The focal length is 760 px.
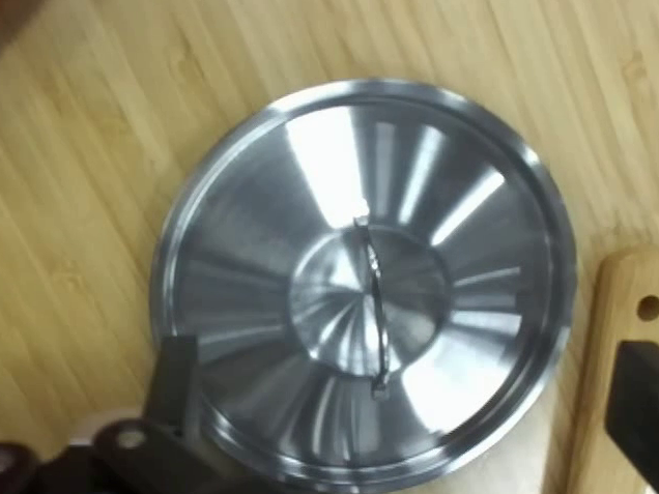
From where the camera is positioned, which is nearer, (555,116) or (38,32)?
(38,32)

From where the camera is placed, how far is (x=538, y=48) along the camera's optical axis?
0.22m

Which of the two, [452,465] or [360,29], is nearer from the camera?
[360,29]

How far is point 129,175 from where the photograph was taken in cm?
20.6

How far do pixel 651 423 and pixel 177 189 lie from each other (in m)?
0.13

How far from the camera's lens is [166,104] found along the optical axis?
20.4cm

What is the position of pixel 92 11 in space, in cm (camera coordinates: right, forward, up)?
(-6.2, 19.6, 6.1)

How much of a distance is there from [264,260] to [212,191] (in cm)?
2.4

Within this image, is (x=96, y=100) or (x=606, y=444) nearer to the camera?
(x=96, y=100)

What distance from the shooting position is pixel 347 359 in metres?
0.22

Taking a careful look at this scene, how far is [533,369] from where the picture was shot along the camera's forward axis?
0.23 meters

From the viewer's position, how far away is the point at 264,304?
0.704 ft

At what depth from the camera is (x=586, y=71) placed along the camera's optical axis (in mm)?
219

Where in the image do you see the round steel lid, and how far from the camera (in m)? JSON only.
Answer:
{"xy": [268, 289], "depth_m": 0.214}

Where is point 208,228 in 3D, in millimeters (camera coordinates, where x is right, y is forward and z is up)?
(-33, 208, 5)

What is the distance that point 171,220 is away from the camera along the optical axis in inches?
8.12

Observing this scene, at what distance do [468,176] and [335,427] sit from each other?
0.08 metres

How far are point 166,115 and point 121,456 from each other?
11.9cm
